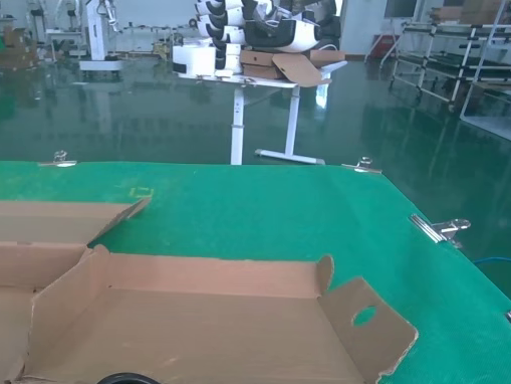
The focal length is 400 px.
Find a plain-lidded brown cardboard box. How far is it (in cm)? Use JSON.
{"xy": [260, 349], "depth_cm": 31.1}
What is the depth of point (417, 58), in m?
4.097
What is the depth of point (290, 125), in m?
2.118
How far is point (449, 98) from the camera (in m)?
3.656
